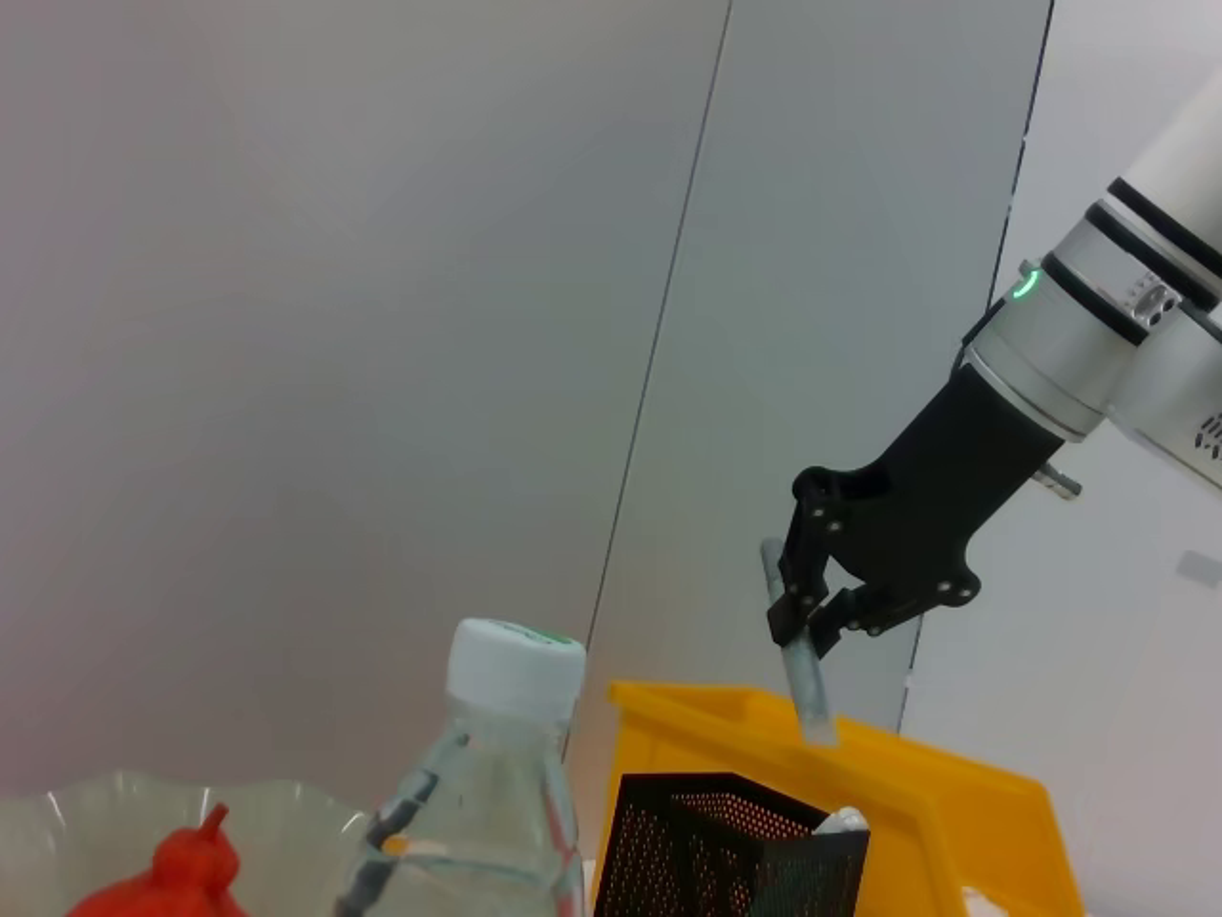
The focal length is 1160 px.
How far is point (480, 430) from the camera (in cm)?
59.5
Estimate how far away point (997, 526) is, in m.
0.96
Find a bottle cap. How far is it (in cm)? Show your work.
Pixel: (516, 669)
Endpoints: (452, 654), (579, 686)
Span in the image = sqrt((579 - 452)^2 + (686 - 654)^2) = 131 px
Actual span: about 3.0 cm
Distance from the camera = focal length * actual span / span in the image = 1160 * 3.0 / 131 = 26.6 cm
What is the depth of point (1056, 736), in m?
0.91
